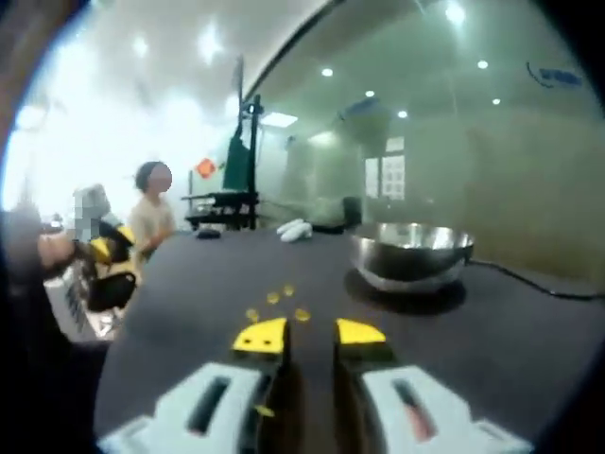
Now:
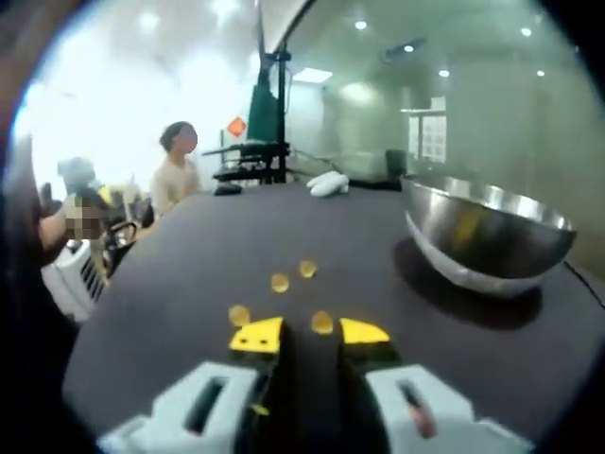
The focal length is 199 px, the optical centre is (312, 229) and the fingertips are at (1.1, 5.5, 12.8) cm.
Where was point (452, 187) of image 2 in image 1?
[381, 232]
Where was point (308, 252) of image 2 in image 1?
[283, 281]
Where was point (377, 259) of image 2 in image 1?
[335, 283]
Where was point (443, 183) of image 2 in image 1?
[376, 229]
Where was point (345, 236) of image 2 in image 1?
[310, 271]
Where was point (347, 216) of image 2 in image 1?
[311, 256]
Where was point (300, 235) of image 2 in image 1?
[277, 271]
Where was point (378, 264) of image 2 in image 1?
[334, 286]
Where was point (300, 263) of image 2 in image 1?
[281, 288]
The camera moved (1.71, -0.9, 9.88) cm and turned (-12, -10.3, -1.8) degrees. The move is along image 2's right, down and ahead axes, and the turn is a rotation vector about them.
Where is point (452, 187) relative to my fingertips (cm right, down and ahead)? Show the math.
Same point in image 1: (381, 232)
Lens distortion: too large to triangulate
Depth ≈ 20.5 cm
Right of the camera ≈ 17.9 cm
Down from the camera ≈ -5.3 cm
From the fingertips = (right, down, depth) - fingertips = (17.9, -5.3, 20.5) - (1.1, 5.5, 12.8) = (16.8, -10.8, 7.7) cm
Would closing now pinch that exact spot? no
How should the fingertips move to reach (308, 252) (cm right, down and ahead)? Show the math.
Same point in image 1: (283, 281)
Lens distortion: too large to triangulate
Depth ≈ 23.0 cm
Right of the camera = (x - centre x) * depth / focal length = (308 - 312) * 23.0 / 199 = -0.5 cm
Down from the camera = (y - centre y) * depth / focal length = (252 - 229) * 23.0 / 199 = 2.7 cm
From the fingertips = (right, down, depth) - fingertips = (-0.5, 2.7, 23.0) - (1.1, 5.5, 12.8) = (-1.6, -2.8, 10.2) cm
Would closing now pinch that exact spot? no
